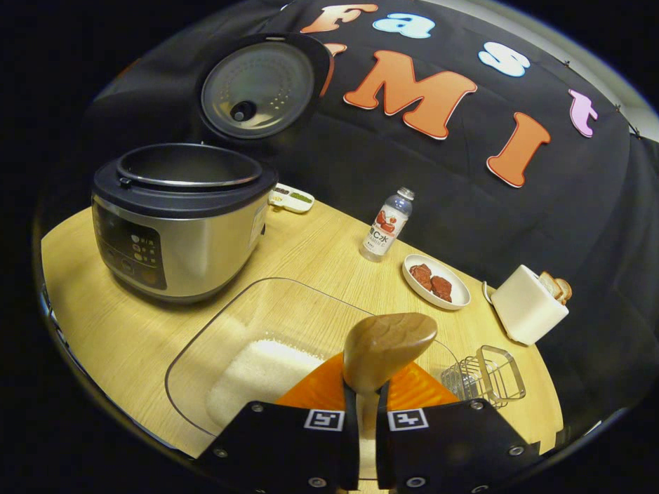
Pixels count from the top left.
| camera range to the wooden spoon at (389, 348) | 7.7 centimeters |
| camera range to the wooden table at (328, 257) | 46.9 centimeters |
| camera range to the drink bottle at (387, 225) | 46.3 centimeters |
| camera range to the cooker at (180, 218) | 15.9 centimeters |
| camera range to the small white remote at (290, 197) | 65.4 centimeters |
| camera range to the spot at (378, 97) | 54.7 centimeters |
| the spot at (245, 386) camera depth | 17.4 centimeters |
